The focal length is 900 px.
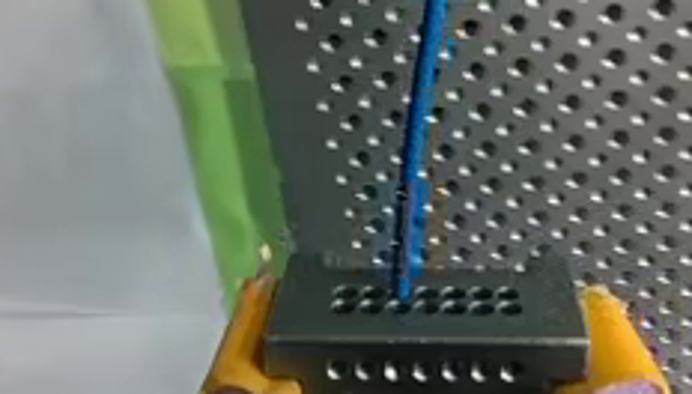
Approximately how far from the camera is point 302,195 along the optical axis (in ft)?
1.456

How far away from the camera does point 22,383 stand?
0.578 metres

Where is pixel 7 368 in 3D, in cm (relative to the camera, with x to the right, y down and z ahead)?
(-20.8, 10.6, 57.6)

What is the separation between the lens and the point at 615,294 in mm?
445

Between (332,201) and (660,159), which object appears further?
(332,201)

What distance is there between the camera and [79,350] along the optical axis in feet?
1.789

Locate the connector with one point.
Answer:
(422, 326)

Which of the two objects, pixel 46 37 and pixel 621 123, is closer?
pixel 621 123

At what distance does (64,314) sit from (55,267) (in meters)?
0.034

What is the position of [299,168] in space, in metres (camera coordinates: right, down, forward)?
(-0.022, -0.014, 0.435)

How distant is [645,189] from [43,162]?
11.81 inches

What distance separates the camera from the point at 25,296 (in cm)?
53.5

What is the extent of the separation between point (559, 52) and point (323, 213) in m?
0.143

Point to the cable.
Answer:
(428,52)

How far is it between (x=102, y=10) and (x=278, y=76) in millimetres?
82

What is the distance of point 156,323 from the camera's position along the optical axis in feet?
1.691

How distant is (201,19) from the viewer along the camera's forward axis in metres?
0.399

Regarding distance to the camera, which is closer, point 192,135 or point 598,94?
point 598,94

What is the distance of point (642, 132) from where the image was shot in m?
0.392
